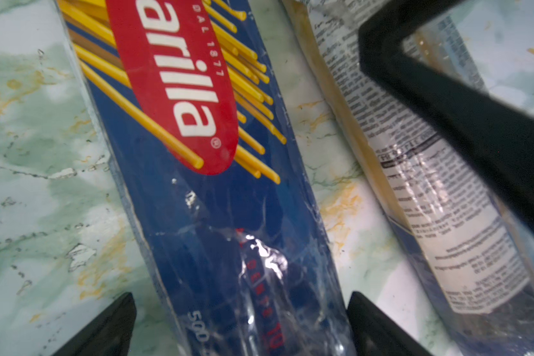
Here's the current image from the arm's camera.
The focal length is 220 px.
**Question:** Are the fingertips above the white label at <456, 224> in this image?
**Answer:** no

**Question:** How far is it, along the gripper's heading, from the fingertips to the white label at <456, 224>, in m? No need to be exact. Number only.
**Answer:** 0.02

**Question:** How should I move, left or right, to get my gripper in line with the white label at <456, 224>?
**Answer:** right

